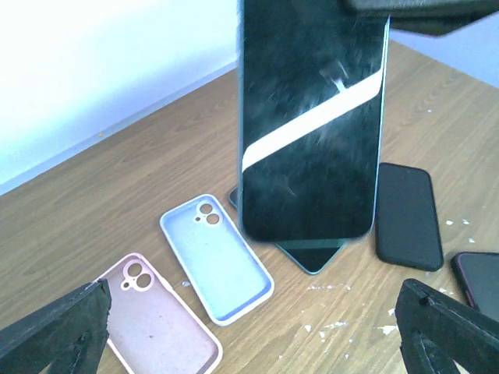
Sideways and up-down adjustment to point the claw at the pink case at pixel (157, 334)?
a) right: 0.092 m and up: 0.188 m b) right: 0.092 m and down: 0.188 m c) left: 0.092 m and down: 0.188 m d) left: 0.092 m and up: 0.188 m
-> c)
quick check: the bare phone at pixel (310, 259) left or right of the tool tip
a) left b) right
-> b)
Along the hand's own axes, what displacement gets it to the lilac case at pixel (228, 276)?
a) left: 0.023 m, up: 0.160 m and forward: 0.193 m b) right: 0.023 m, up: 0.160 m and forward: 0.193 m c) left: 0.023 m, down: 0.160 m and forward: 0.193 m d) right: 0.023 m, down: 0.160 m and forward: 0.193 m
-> c)
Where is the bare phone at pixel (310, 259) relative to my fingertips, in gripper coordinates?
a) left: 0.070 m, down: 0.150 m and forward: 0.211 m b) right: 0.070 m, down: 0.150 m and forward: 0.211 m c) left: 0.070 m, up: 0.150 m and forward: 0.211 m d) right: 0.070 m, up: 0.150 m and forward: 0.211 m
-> b)
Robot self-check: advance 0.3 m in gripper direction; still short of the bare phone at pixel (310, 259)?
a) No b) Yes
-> a)
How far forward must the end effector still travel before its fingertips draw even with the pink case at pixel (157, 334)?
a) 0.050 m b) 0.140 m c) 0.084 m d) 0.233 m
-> b)
